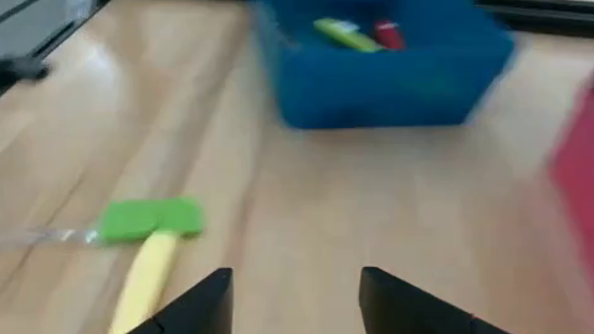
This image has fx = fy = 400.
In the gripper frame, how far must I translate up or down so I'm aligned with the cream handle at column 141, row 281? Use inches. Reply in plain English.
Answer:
Looks like 2.1 inches down.
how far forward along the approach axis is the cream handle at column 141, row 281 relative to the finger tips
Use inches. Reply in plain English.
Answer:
Around 3.5 inches to go.
